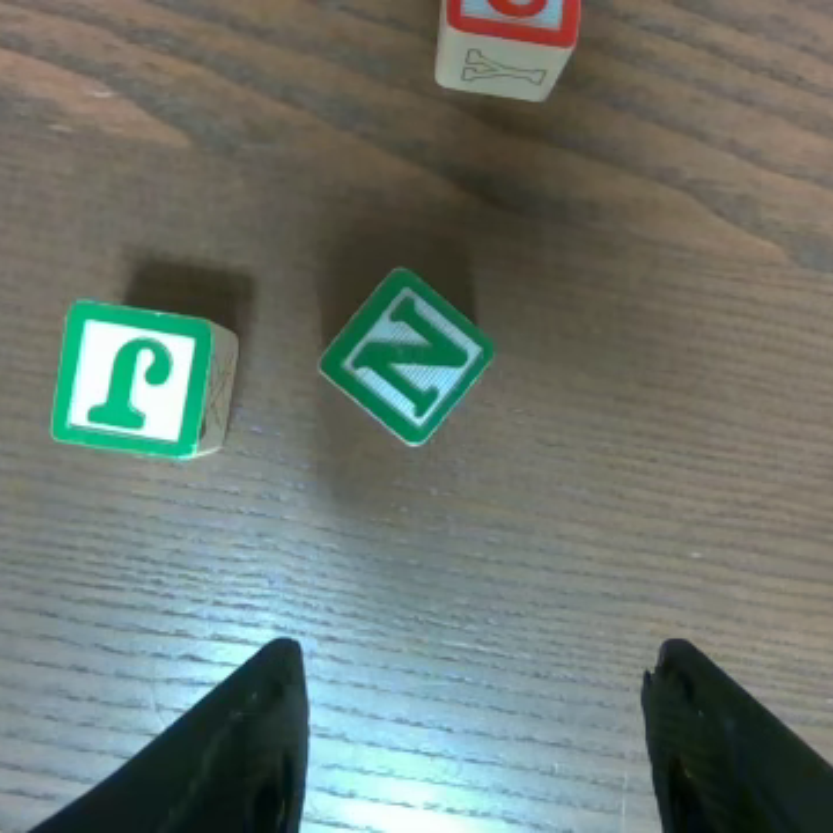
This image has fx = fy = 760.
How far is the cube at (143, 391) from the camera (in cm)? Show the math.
Actual size ~ 2.9 cm
Opposite edges: (135, 451), (155, 314)
Size in the image = sqrt((155 - 135)**2 + (451 - 314)**2) = 138 px
Depth = focal length * actual size / size in the image = 760 * 2.9 / 138 = 16.0 cm
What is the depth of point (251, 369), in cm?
18.9
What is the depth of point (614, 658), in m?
0.202
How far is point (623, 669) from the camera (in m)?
0.202
